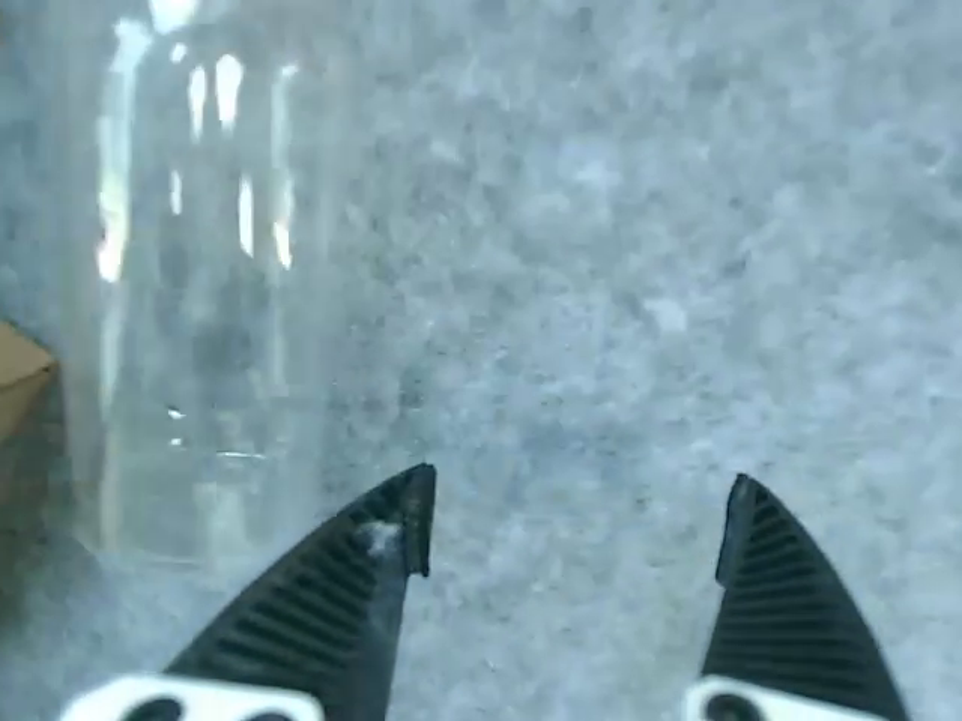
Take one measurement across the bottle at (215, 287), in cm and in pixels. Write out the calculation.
Physical span ≈ 5.5 cm
Edge pixels: (65, 284), (334, 290)
Span in the image = √((334 − 65)² + (290 − 284)²) = 269 px
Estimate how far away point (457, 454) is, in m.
0.143
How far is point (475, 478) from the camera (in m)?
0.144
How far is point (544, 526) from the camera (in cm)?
14.7
